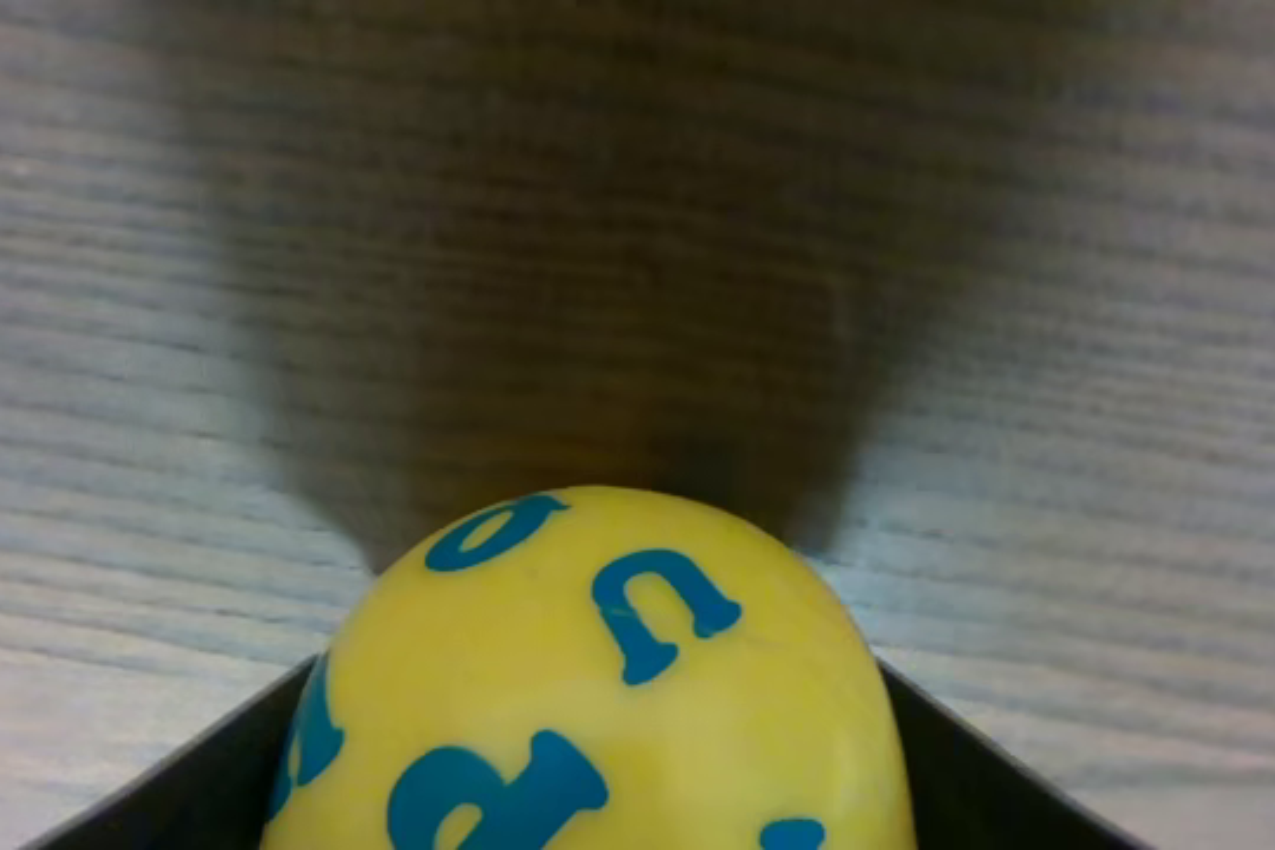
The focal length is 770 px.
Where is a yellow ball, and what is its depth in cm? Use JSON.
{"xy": [593, 685], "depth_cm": 6.5}
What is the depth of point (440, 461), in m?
0.097
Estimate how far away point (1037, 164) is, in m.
0.075
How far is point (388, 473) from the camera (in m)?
0.098
